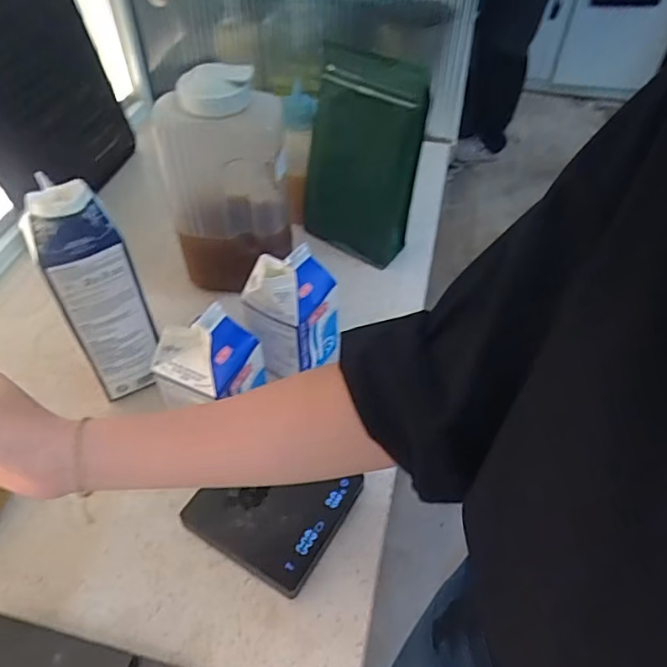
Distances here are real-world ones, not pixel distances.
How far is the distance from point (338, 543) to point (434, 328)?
0.25 meters

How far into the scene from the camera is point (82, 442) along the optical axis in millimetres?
328

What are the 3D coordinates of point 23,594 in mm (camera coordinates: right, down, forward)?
(-254, 214, 451)

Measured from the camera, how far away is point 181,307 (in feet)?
2.24

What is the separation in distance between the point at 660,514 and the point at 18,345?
2.094 feet

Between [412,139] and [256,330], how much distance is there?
0.27m

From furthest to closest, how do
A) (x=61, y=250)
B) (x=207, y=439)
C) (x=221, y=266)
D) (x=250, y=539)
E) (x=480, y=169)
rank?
(x=480, y=169) > (x=221, y=266) > (x=250, y=539) > (x=61, y=250) > (x=207, y=439)

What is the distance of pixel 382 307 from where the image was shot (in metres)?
0.68

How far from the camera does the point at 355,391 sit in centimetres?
35.1

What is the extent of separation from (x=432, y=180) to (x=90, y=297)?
0.62 m

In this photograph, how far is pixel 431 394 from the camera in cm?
31.7

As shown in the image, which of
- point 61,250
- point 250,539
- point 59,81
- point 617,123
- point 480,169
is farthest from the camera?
point 480,169

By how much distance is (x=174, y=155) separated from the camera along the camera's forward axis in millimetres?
532

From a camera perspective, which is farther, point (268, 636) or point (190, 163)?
point (190, 163)

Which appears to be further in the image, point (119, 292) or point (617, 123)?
point (119, 292)

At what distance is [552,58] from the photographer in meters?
2.08

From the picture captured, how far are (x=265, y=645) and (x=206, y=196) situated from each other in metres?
0.45

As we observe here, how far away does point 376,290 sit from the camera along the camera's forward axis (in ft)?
2.27

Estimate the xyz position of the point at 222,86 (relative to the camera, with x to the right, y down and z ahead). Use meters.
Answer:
(-0.101, -0.225, 0.500)

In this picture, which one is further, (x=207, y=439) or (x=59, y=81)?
(x=59, y=81)

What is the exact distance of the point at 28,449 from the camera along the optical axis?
0.32m

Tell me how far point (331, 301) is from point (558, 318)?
31.7cm

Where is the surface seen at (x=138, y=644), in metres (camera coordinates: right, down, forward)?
(-0.152, 0.242, 0.428)
